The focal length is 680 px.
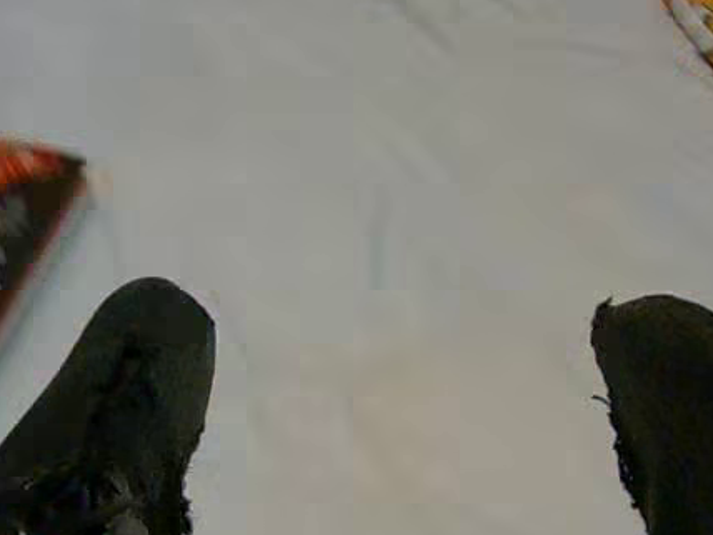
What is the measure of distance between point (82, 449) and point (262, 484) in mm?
186

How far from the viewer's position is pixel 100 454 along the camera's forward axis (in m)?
0.067

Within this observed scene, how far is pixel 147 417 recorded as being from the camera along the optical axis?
0.077m

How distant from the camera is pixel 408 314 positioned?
313 millimetres

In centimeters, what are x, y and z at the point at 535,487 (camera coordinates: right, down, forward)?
(6.9, 8.5, 26.4)

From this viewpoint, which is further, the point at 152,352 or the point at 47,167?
the point at 47,167

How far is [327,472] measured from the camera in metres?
0.249

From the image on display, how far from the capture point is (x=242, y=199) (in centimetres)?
34.4

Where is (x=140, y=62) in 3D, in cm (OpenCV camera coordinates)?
(-13.3, -12.6, 41.4)

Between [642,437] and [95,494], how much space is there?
0.068 metres

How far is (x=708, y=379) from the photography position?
3.02 inches

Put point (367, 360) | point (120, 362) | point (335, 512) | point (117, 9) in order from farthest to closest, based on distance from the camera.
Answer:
point (117, 9) → point (367, 360) → point (335, 512) → point (120, 362)

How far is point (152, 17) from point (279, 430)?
12.76 inches

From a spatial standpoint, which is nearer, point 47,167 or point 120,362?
point 120,362

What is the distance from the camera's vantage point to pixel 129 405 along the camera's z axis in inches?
2.92

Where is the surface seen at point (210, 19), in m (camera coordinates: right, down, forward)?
(-0.103, -0.175, 0.474)

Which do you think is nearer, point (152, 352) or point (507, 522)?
point (152, 352)

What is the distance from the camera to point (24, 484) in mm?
61

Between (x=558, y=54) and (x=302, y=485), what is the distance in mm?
446

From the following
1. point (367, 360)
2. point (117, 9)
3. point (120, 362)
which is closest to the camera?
point (120, 362)

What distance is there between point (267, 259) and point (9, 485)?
0.847 feet

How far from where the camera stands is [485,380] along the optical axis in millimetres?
296

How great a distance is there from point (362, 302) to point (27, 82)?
229 millimetres
